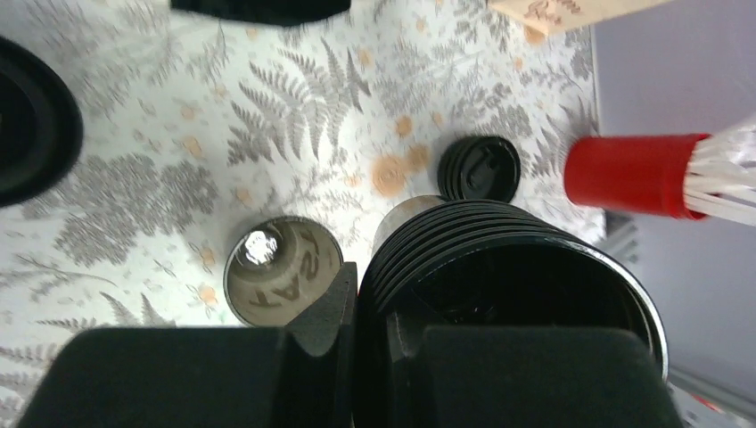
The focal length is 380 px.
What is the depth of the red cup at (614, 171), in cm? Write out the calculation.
Physical size ≈ 14.6 cm
Opposite edges: (565, 169), (684, 176)
Size in the image = sqrt((684 - 565)^2 + (176 - 169)^2) = 119 px
Distance from the camera = focal length * physical size / size in the image = 380 * 14.6 / 119 = 46.6 cm
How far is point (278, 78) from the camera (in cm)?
34.3
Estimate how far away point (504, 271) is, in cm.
15.4
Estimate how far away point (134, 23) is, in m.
0.28
